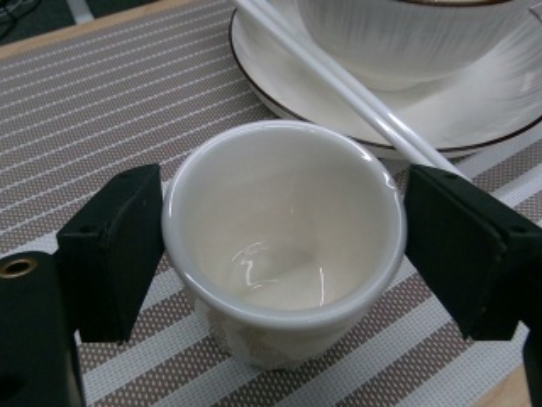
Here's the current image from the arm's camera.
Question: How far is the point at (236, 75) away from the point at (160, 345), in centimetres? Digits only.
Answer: 16.7

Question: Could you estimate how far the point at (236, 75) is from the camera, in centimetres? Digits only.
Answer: 23.5

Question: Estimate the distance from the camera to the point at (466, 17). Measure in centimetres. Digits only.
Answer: 14.9

